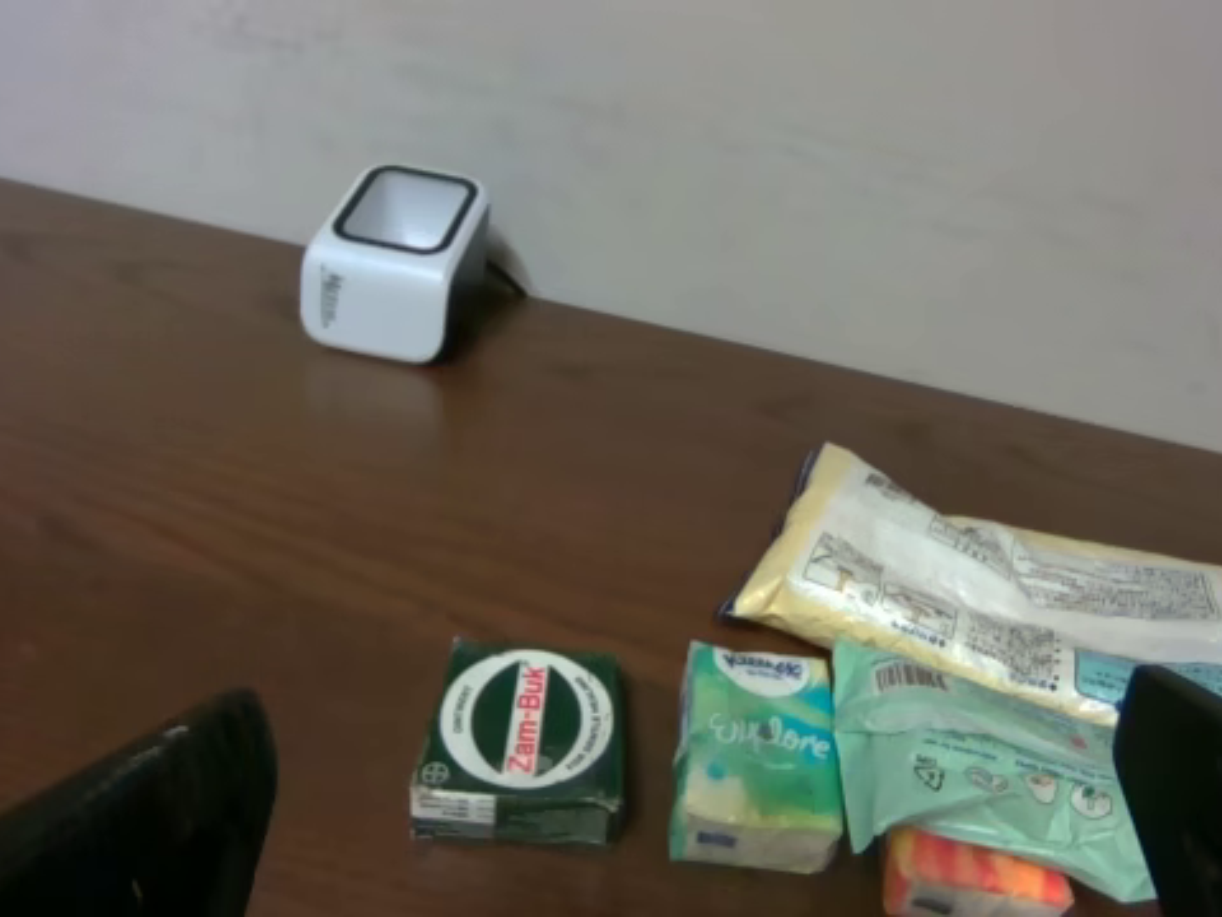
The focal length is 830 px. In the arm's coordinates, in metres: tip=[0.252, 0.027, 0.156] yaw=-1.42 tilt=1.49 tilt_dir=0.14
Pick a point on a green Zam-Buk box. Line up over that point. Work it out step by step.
Green Zam-Buk box: at (520, 742)
Going straight down, the gripper lands: below the picture
Error right in the picture: about -0.030 m
Error up in the picture: about 0.114 m
Picture right, in the arm's axes = (cos(yaw), sin(yaw)) = (cos(-1.42), sin(-1.42)) = (0.150, -0.989)
Picture up, in the arm's axes = (-sin(yaw), cos(yaw)) = (0.989, 0.150)
Move = error right * picture right + error up * picture up = -0.030 * (0.150, -0.989) + 0.114 * (0.989, 0.150) = (0.108, 0.047) m
Goal = tip + move = (0.252, 0.027) + (0.108, 0.047) = (0.360, 0.074) m
Distance to move = sqrt(0.108^2 + 0.047^2) = 0.118 m
Lined up already (within 0.02 m)? 0.118 >= 0.02, so no
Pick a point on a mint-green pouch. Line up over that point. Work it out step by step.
Mint-green pouch: at (1009, 762)
Going straight down, the gripper lands: below the picture
Error right in the picture: about 0.116 m
Error up in the picture: about 0.105 m
Picture right, in the arm's axes = (cos(yaw), sin(yaw)) = (cos(-1.42), sin(-1.42)) = (0.150, -0.989)
Picture up, in the arm's axes = (-sin(yaw), cos(yaw)) = (0.989, 0.150)
Move = error right * picture right + error up * picture up = 0.116 * (0.150, -0.989) + 0.105 * (0.989, 0.150) = (0.121, -0.099) m
Goal = tip + move = (0.252, 0.027) + (0.121, -0.099) = (0.373, -0.072) m
Distance to move = sqrt(0.121^2 + (-0.099)^2) = 0.156 m
Lined up already (within 0.02 m)? 0.156 >= 0.02, so no
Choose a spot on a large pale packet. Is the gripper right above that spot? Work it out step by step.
Large pale packet: at (991, 587)
Going straight down, the gripper lands: below the picture
Error right in the picture: about 0.151 m
Error up in the picture: about 0.214 m
Picture right, in the arm's axes = (cos(yaw), sin(yaw)) = (cos(-1.42), sin(-1.42)) = (0.150, -0.989)
Picture up, in the arm's axes = (-sin(yaw), cos(yaw)) = (0.989, 0.150)
Move = error right * picture right + error up * picture up = 0.151 * (0.150, -0.989) + 0.214 * (0.989, 0.150) = (0.234, -0.117) m
Goal = tip + move = (0.252, 0.027) + (0.234, -0.117) = (0.486, -0.090) m
Distance to move = sqrt(0.234^2 + (-0.117)^2) = 0.262 m
Lined up (within 0.02 m)? 0.262 >= 0.02, so no
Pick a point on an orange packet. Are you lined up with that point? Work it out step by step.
Orange packet: at (968, 874)
Going straight down, the gripper lands: below the picture
Error right in the picture: about 0.105 m
Error up in the picture: about 0.082 m
Picture right, in the arm's axes = (cos(yaw), sin(yaw)) = (cos(-1.42), sin(-1.42)) = (0.150, -0.989)
Picture up, in the arm's axes = (-sin(yaw), cos(yaw)) = (0.989, 0.150)
Move = error right * picture right + error up * picture up = 0.105 * (0.150, -0.989) + 0.082 * (0.989, 0.150) = (0.097, -0.092) m
Goal = tip + move = (0.252, 0.027) + (0.097, -0.092) = (0.349, -0.065) m
Distance to move = sqrt(0.097^2 + (-0.092)^2) = 0.134 m
Lined up (within 0.02 m)? 0.134 >= 0.02, so no
